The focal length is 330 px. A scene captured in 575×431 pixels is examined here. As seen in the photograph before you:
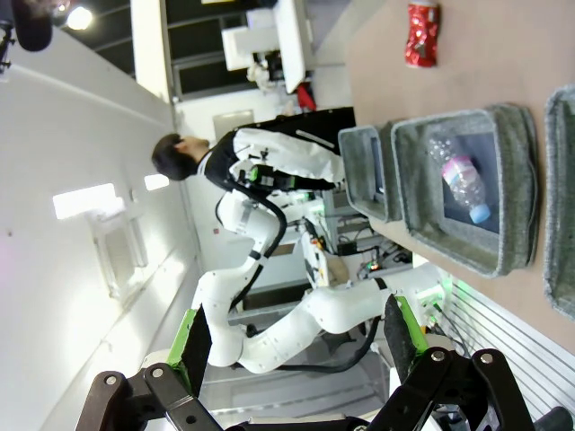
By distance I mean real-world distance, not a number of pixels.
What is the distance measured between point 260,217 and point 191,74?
17.278 ft

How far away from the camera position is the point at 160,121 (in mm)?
4811

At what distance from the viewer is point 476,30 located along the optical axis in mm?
369

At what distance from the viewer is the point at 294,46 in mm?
1635

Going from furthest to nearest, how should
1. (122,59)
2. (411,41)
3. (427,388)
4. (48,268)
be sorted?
(122,59) > (48,268) > (411,41) > (427,388)

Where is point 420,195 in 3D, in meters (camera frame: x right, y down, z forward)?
(0.263, -0.055, 0.609)

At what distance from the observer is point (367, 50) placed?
0.77 m

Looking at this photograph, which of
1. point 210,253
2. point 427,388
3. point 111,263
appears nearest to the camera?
point 427,388

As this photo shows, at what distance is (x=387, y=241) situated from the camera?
2.52 m

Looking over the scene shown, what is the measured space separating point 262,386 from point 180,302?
155.2 cm

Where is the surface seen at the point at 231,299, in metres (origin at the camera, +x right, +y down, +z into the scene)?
(-0.158, 0.221, 0.936)

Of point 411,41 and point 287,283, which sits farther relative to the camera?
point 287,283

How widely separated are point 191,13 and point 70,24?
83.13 inches

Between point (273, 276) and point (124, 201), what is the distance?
9.296ft

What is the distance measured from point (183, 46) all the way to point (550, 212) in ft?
19.88

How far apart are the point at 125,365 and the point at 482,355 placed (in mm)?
2833

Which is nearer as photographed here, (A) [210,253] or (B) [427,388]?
(B) [427,388]

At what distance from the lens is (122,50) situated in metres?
4.48

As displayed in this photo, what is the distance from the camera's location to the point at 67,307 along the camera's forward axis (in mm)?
1844

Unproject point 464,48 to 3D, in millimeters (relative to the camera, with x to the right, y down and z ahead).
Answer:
(282, -276, 412)

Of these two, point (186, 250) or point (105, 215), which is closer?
point (105, 215)

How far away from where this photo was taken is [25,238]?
5.093 ft

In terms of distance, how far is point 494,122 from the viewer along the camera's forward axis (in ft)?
1.03
